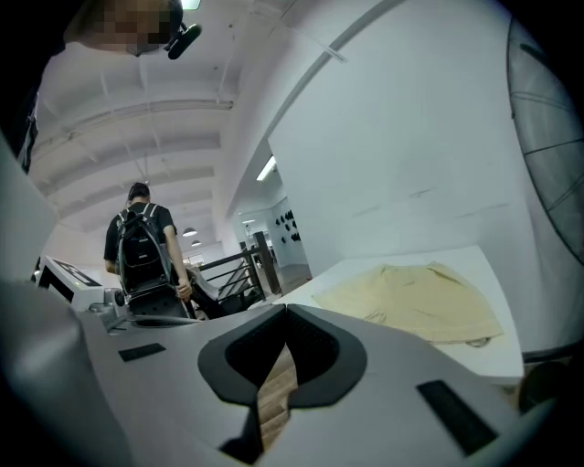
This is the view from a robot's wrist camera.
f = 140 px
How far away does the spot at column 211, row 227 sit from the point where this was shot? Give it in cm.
463 cm from the camera.

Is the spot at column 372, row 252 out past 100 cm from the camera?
No

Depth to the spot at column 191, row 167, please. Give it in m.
Maybe 3.10 m.

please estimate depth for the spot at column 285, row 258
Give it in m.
Its depth is about 4.96 m.

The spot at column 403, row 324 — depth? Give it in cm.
23 cm.

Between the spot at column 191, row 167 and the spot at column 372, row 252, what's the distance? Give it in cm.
Estimated: 445 cm.

